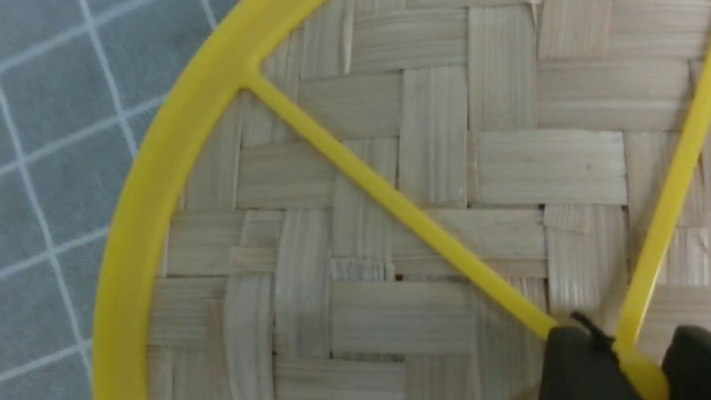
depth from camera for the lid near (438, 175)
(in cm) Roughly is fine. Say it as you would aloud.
fifteen centimetres

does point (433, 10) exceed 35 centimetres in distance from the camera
nope

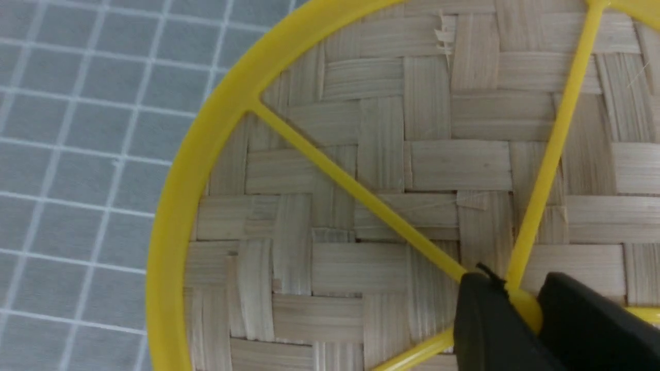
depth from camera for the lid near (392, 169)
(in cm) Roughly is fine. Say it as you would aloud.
fifteen centimetres

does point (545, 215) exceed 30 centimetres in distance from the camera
nope

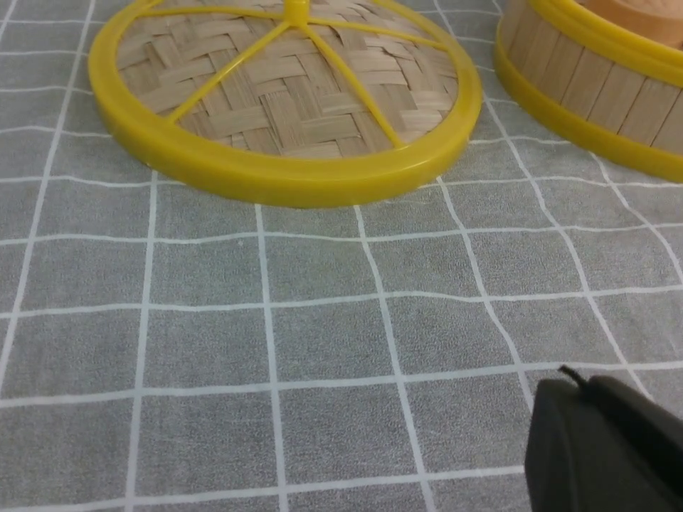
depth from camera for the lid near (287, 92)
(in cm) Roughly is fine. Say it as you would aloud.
thirty-two centimetres

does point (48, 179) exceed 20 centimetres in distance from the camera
yep

